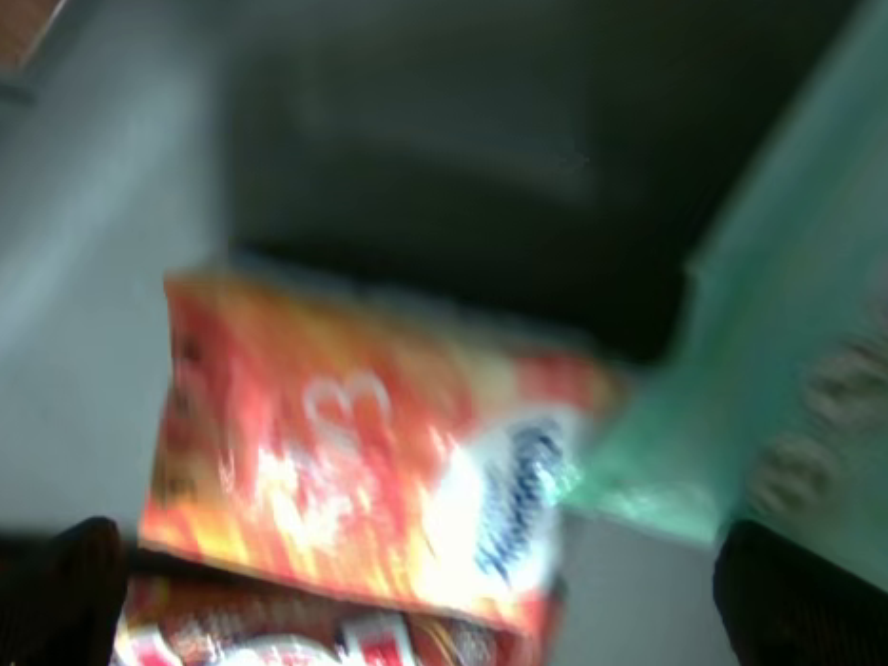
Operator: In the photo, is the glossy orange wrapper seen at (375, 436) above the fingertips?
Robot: yes
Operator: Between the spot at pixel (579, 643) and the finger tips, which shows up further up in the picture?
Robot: the finger tips
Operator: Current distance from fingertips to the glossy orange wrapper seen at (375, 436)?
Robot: 0.019 m
